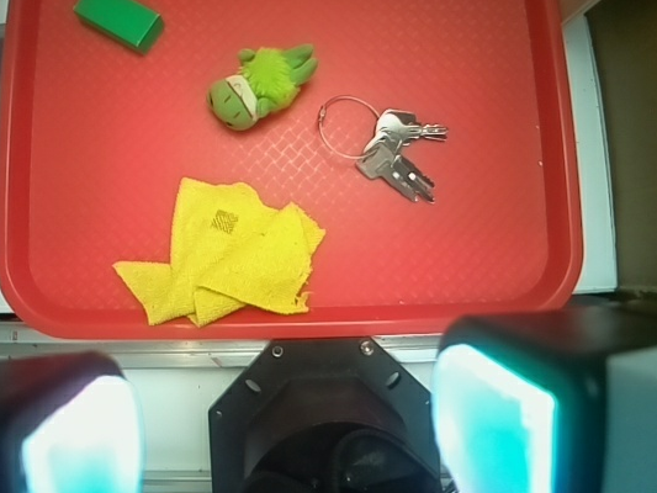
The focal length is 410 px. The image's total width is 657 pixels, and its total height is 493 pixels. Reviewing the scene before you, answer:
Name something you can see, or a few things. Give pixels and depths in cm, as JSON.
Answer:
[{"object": "red tray", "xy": [287, 319], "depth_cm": 26.3}, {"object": "green block", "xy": [116, 16], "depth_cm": 26.1}]

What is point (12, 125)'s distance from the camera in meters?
0.250

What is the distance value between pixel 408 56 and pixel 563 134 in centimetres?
12.2

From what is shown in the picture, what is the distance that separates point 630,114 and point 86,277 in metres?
0.399

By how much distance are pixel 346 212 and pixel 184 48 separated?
16.6 centimetres

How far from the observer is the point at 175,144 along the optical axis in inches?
10.71

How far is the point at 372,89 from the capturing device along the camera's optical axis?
0.287 metres

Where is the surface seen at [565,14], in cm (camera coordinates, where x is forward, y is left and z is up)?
(28.8, -17.4, 16.9)

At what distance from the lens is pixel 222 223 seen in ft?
0.860

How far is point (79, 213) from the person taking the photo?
0.264 metres

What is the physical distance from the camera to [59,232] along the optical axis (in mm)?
262

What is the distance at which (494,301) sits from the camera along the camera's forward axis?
290 millimetres

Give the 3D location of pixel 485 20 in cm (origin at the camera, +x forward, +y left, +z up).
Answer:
(29.9, -11.8, 16.8)

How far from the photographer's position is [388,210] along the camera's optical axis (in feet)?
0.934

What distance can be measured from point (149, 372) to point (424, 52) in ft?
0.979
